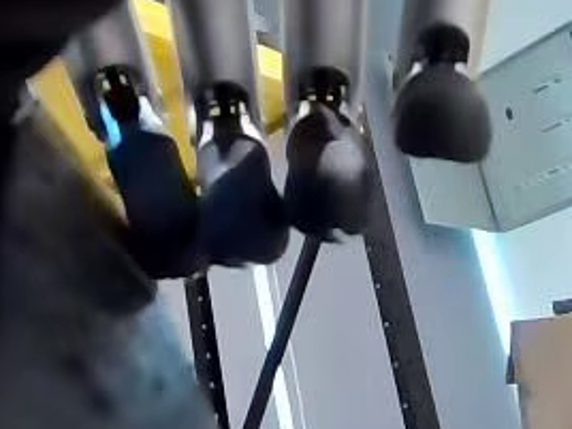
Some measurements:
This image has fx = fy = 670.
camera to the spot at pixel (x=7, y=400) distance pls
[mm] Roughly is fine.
70mm
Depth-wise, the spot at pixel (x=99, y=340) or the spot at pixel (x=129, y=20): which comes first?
the spot at pixel (x=99, y=340)
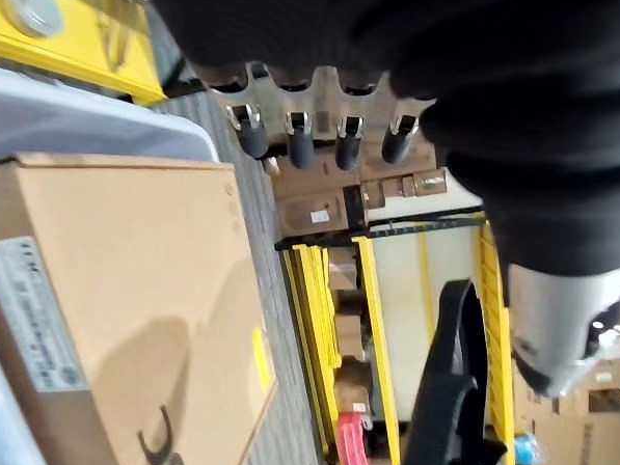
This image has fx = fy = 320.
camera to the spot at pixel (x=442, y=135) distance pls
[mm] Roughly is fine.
63mm
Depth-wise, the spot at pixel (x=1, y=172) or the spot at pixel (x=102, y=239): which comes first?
the spot at pixel (x=1, y=172)
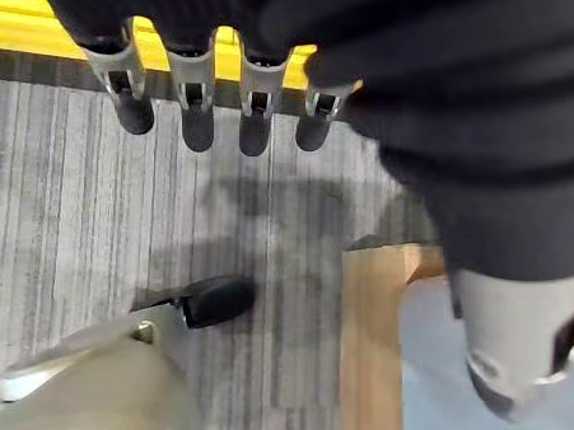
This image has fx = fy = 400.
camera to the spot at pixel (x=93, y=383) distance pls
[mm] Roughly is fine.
166mm
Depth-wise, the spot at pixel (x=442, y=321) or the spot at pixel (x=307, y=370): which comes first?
the spot at pixel (x=442, y=321)
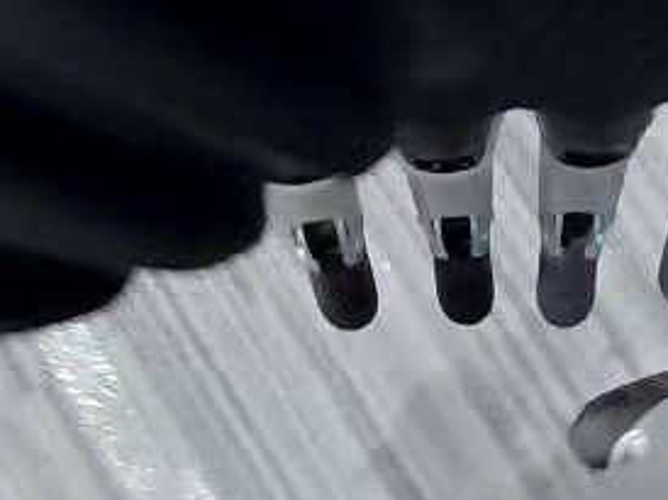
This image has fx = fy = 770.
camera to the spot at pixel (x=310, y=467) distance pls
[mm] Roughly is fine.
654mm
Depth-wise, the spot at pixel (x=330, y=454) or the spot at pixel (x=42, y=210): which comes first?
the spot at pixel (x=42, y=210)
